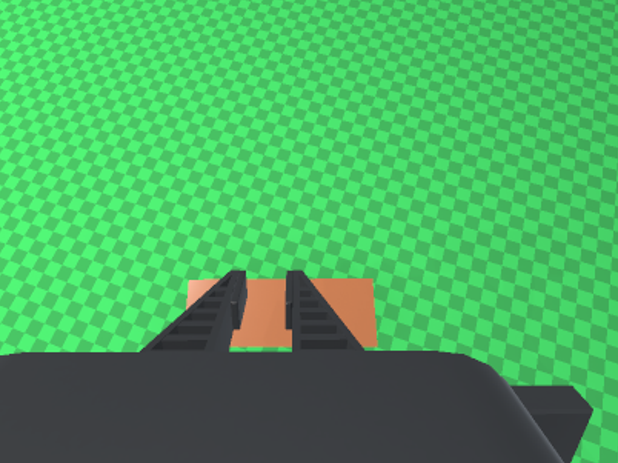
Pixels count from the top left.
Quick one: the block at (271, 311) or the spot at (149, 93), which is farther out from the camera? The spot at (149, 93).
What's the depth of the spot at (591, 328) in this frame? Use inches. About 8.1 inches.
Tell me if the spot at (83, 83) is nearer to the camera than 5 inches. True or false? False.
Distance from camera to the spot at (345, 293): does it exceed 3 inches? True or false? True.
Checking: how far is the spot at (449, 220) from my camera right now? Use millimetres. About 224 millimetres.
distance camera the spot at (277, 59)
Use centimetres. About 26.0 centimetres.
